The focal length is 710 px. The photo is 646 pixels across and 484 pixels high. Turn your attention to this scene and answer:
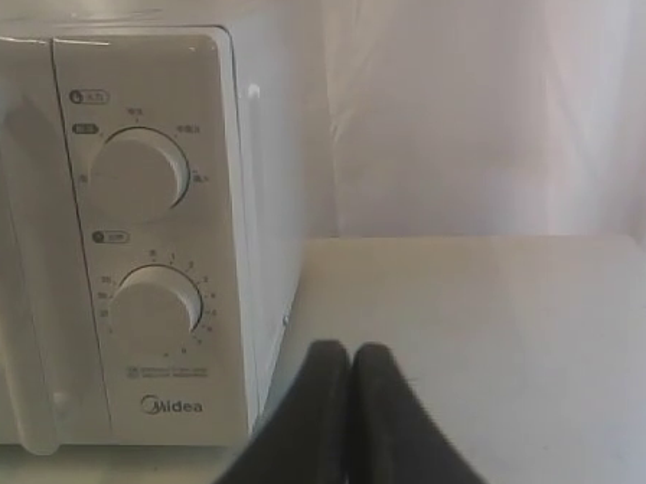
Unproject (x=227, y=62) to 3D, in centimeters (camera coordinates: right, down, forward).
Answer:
(-4.2, -7.9, 30.9)

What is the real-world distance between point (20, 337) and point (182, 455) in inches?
4.29

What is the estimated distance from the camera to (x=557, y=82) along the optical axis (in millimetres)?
610

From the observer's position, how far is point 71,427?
0.39 meters

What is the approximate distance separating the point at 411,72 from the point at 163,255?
0.36 metres

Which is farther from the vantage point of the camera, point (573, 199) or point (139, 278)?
point (573, 199)

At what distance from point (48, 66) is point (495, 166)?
440 mm

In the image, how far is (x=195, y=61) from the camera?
0.988ft

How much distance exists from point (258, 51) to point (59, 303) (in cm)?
16.8

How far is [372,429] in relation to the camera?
0.09 m

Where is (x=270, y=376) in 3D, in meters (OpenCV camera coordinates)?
(-0.033, 0.084, 0.453)

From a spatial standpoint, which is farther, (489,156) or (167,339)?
(489,156)

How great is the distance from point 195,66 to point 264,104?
0.11 metres

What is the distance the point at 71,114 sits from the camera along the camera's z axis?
1.036 feet

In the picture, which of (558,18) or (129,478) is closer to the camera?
(129,478)

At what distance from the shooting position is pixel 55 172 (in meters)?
0.33

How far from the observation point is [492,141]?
0.64 metres

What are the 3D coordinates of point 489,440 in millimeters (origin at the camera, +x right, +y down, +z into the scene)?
(91, 108, 394)

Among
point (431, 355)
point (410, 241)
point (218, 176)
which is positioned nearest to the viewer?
point (218, 176)

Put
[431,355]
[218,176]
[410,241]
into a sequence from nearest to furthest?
[218,176] < [431,355] < [410,241]

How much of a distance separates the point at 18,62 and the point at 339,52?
36.0 centimetres

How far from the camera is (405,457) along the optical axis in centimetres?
8.3

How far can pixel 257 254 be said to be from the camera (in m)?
0.41
